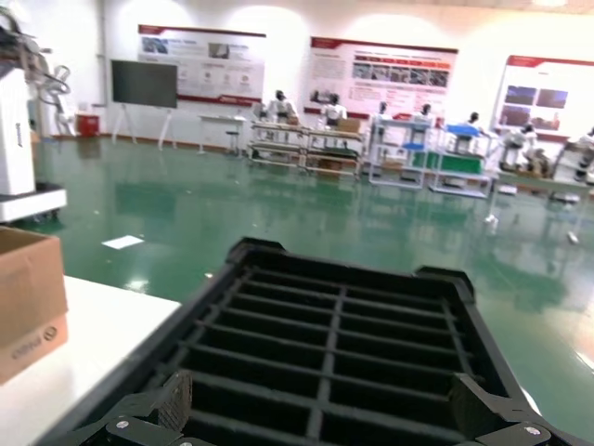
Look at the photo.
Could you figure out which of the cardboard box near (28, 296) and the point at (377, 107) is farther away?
point at (377, 107)
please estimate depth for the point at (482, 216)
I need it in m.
4.668
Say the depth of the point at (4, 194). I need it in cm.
268.5
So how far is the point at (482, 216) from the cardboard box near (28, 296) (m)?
5.009
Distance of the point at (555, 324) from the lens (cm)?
229.2
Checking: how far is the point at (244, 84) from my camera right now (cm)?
633.0
